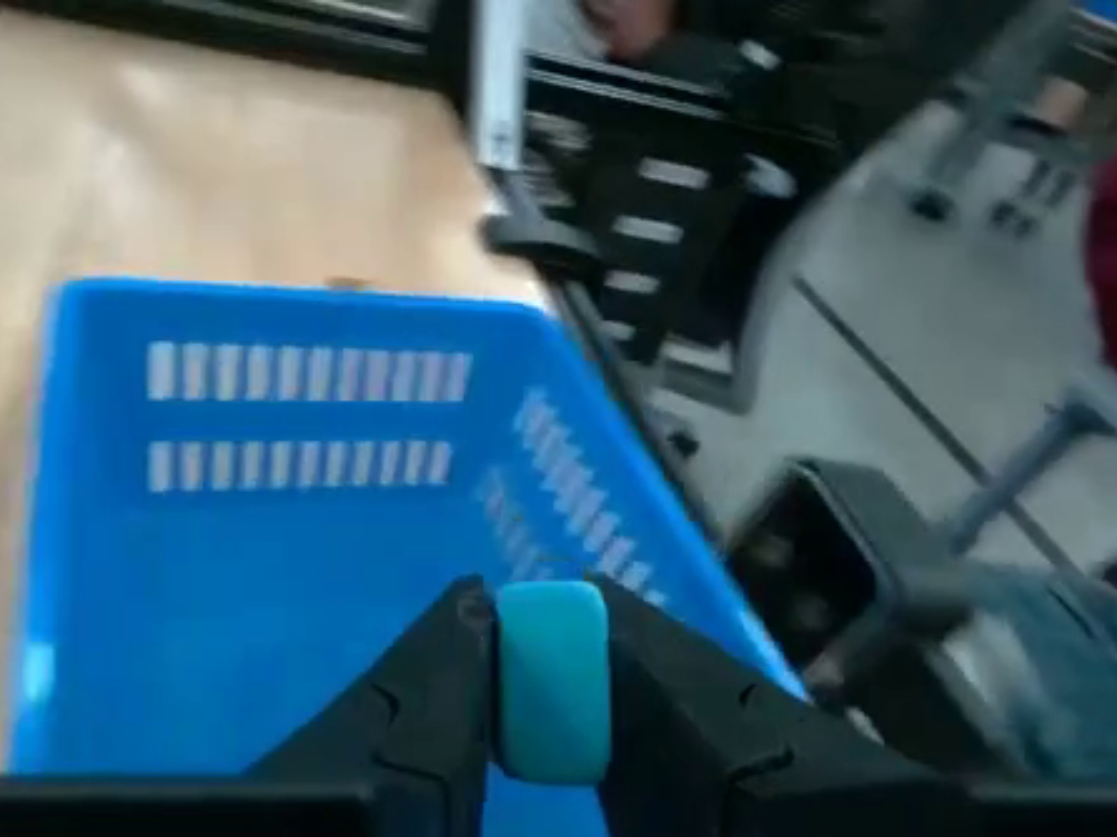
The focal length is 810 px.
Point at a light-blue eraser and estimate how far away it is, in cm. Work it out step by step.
Position in the image: (552, 740)
Endpoints: (553, 582), (553, 783)
Size in pixels = 783 − 582 = 201 px
Physical size ≈ 2.1 cm
Depth = focal length × physical size ÷ size in pixels = 810 × 2.1 ÷ 201 = 8.5 cm
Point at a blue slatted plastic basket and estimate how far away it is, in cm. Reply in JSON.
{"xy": [324, 449], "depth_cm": 19.6}
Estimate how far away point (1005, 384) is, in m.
2.243
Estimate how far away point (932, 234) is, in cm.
312.3
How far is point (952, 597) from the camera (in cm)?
16.3
